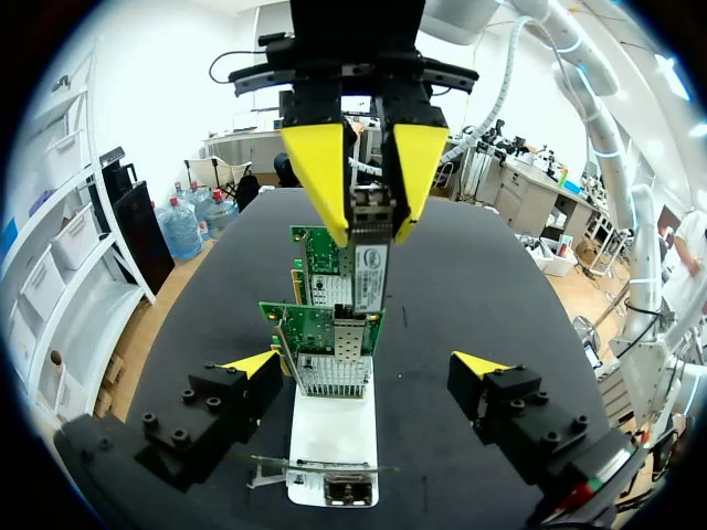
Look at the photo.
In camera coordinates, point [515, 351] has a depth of 26.4 centimeters.
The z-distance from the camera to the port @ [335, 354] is 13.9 centimeters.
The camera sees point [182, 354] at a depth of 21.5 centimeters.
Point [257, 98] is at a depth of 216.6 centimeters.
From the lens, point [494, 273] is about 39.4 centimeters away.
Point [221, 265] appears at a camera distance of 34.7 centimeters.
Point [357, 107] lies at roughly 210.3 centimeters from the camera.
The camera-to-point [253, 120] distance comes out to 195.7 centimeters.
